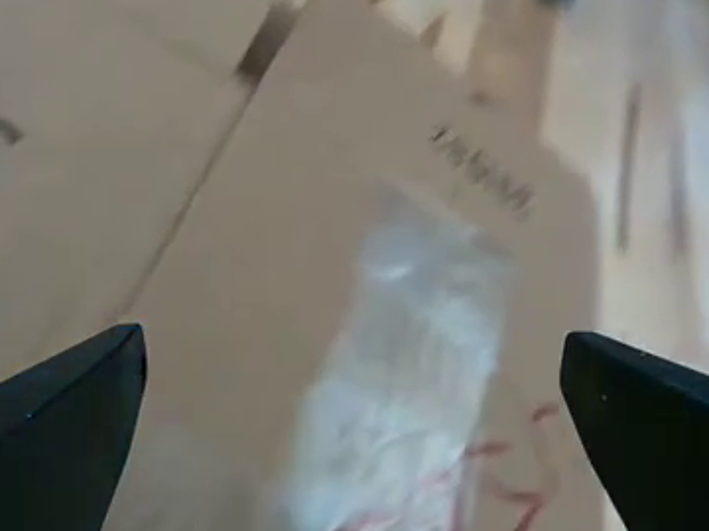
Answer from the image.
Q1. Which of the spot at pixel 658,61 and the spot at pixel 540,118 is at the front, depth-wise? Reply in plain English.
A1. Going with the spot at pixel 540,118.

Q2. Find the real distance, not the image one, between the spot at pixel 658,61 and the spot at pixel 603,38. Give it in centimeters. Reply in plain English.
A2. Estimated: 5.0 centimeters.

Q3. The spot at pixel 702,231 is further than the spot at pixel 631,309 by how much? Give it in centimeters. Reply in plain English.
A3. About 6.5 centimeters further away.

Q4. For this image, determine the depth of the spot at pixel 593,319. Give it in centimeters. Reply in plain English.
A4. About 26.2 centimeters from the camera.

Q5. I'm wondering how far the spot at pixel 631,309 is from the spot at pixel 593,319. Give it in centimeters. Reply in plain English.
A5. Around 2.9 centimeters, point to point.

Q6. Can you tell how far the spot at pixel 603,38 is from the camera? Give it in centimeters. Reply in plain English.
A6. Depth: 41.0 centimeters.

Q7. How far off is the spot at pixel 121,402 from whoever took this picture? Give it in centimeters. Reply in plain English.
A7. Roughly 9.2 centimeters from the viewpoint.

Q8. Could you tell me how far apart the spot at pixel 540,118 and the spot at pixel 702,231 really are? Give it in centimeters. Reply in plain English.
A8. 10.4 centimeters

